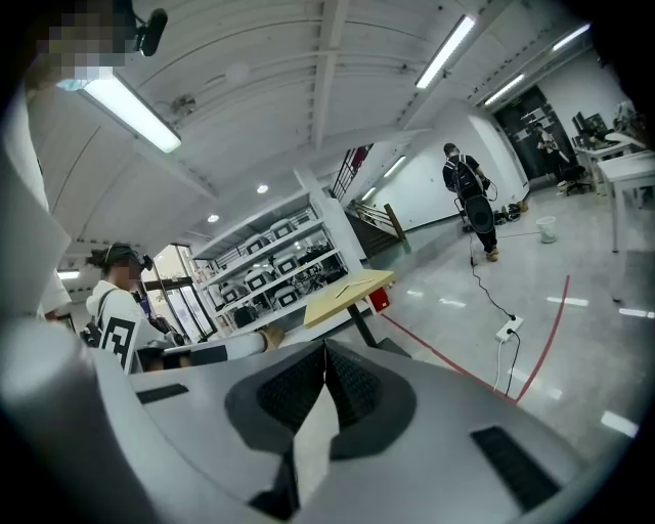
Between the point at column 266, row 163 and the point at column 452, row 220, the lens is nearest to the point at column 266, row 163.
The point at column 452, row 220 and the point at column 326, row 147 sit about 12.5 ft from each other.
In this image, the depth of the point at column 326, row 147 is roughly 7.7 ft.
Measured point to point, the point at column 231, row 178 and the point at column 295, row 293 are 7.3 ft apart.
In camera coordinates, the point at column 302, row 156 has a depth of 7.6 ft.
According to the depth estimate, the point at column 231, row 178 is 7.2 ft from the camera.
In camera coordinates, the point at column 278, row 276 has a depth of 6.7 ft.
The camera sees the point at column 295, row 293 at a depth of 6.8 ft.
